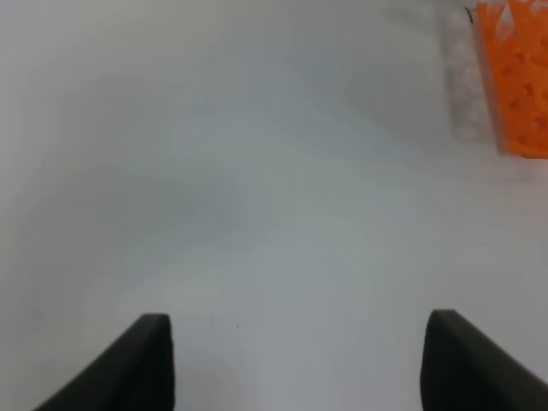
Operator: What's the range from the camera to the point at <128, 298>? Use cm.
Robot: About 37.0 centimetres.
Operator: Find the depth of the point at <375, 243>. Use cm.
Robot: About 40.2 centimetres.
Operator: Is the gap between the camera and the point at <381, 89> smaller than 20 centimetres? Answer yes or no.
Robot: No.
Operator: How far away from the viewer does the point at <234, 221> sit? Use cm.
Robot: About 40.4 centimetres.
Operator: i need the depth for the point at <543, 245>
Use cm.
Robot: About 41.0 centimetres.
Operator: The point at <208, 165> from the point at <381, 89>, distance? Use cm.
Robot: About 16.2 centimetres.
